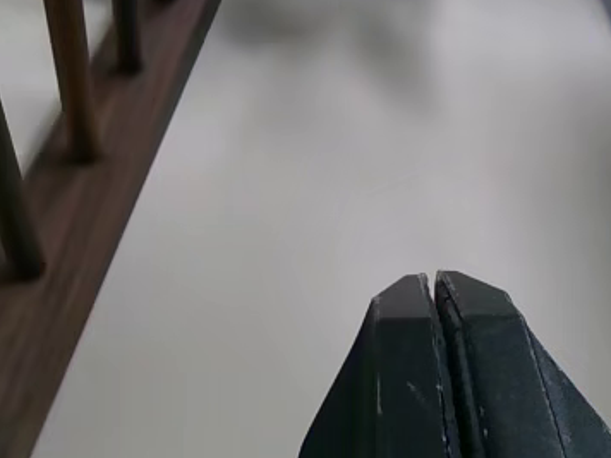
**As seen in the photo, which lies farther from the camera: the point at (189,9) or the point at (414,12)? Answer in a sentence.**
Of the point at (189,9) and the point at (414,12), the one with the larger depth is the point at (414,12).

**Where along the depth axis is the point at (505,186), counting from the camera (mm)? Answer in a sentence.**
The range from the camera to the point at (505,186) is 246 millimeters.

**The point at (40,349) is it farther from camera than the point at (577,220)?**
Nope

